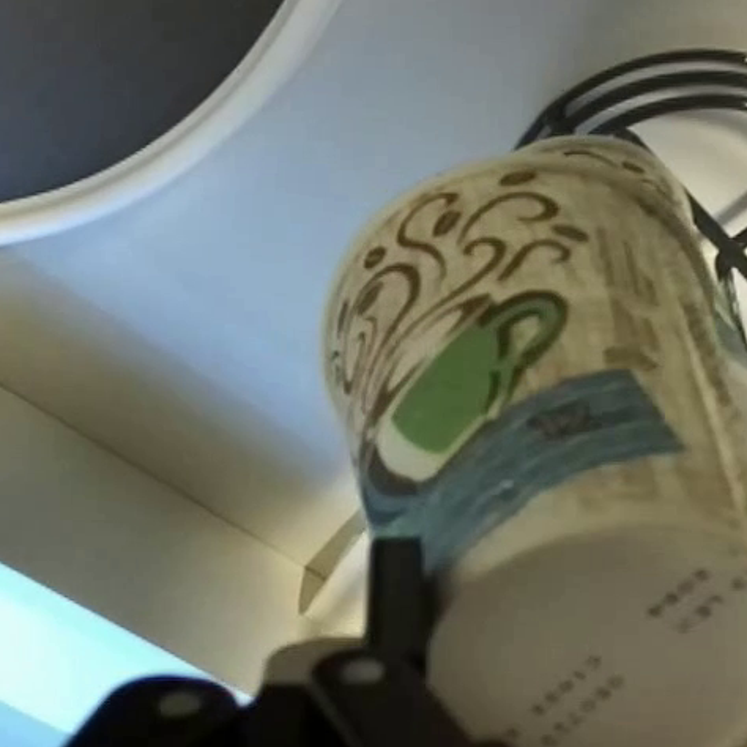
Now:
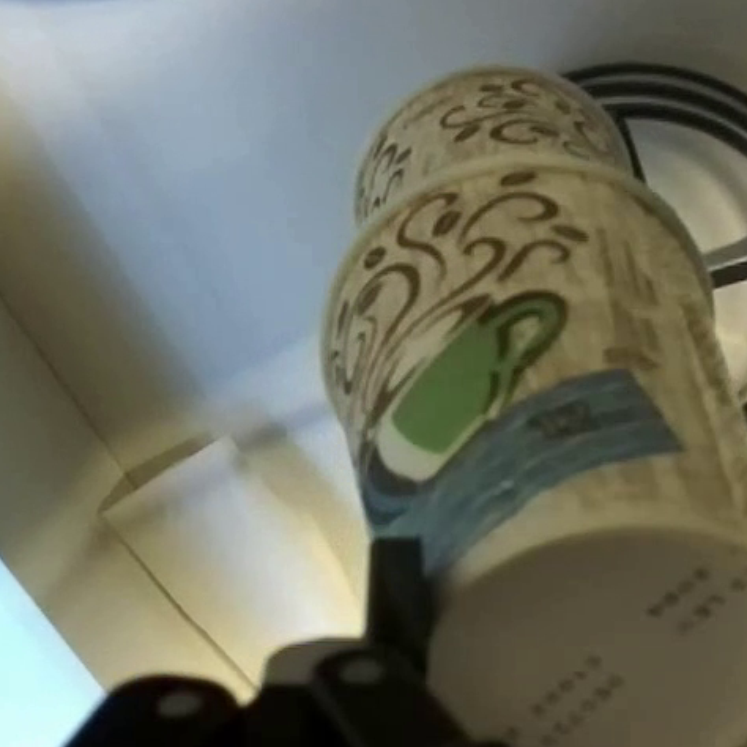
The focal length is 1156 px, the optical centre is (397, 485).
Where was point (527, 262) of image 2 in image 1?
moved
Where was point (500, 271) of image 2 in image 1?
moved
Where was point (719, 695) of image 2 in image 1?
moved
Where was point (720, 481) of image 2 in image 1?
moved
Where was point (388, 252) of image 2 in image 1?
moved
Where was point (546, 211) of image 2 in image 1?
moved
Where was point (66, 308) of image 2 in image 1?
[198, 456]
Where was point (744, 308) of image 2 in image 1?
out of view
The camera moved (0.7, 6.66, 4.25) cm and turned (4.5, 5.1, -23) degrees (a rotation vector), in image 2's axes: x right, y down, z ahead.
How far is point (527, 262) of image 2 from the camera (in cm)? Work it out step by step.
Match in image 1: it moved, so can't triangulate
Estimated depth ≈ 18.3 cm
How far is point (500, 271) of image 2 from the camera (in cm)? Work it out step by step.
Match in image 1: it moved, so can't triangulate
Estimated depth ≈ 18.3 cm
